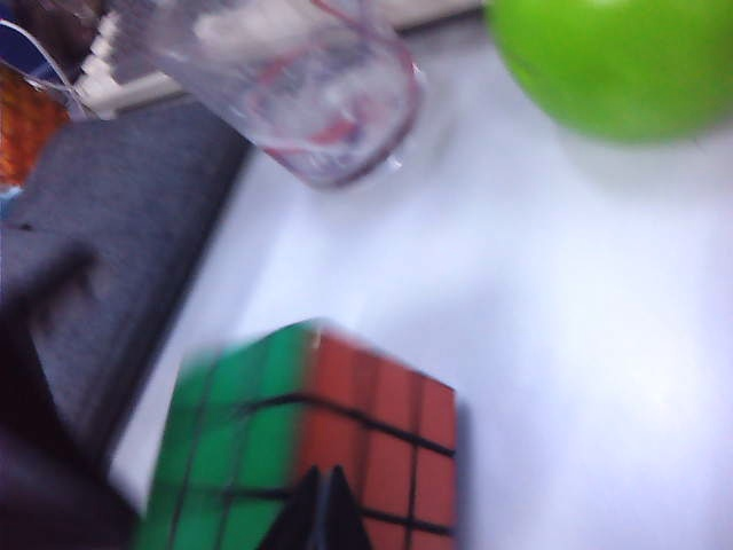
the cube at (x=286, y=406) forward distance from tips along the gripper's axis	1.7 centimeters
